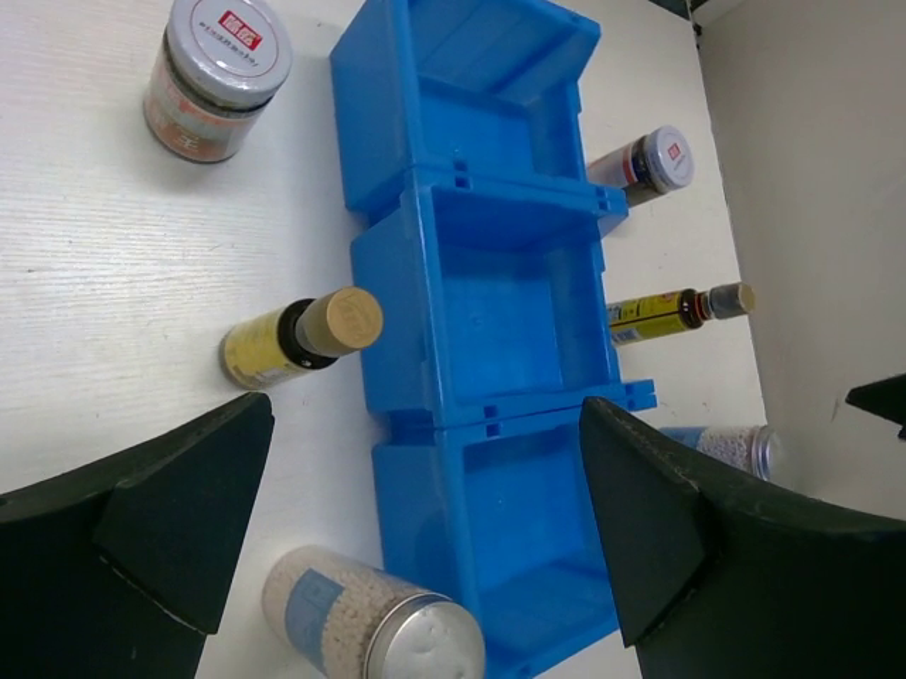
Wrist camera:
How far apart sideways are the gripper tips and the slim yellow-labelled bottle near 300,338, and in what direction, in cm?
Left by 6.2 centimetres.
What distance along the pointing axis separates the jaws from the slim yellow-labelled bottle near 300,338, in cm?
Around 8.6 centimetres.
